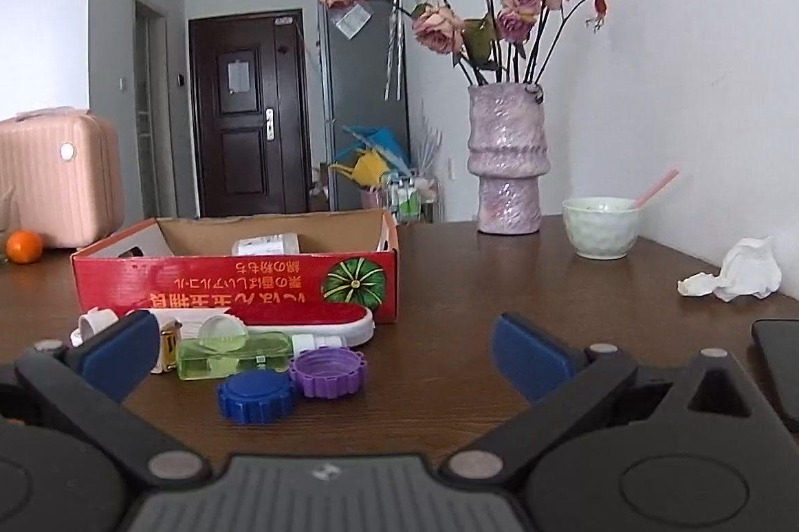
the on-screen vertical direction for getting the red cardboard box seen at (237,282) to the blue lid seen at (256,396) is down
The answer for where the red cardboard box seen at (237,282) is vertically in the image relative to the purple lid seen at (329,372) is up.
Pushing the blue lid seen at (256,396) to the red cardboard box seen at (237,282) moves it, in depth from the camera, farther
